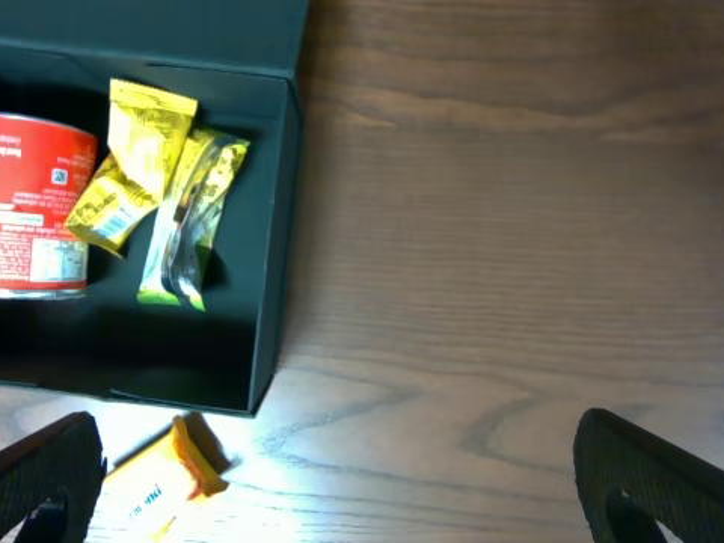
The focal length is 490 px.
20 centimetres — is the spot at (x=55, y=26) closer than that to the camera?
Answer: no
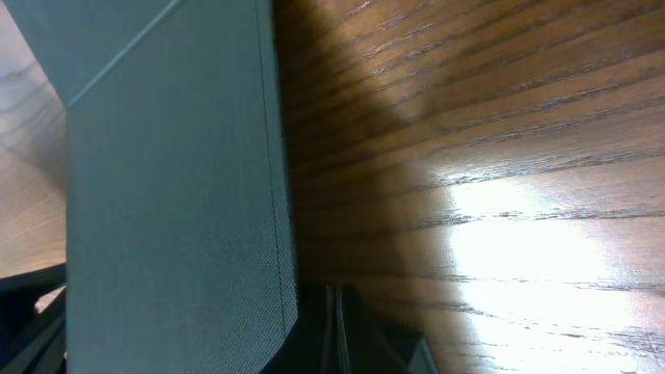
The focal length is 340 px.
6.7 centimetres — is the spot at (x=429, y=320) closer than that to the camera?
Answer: no
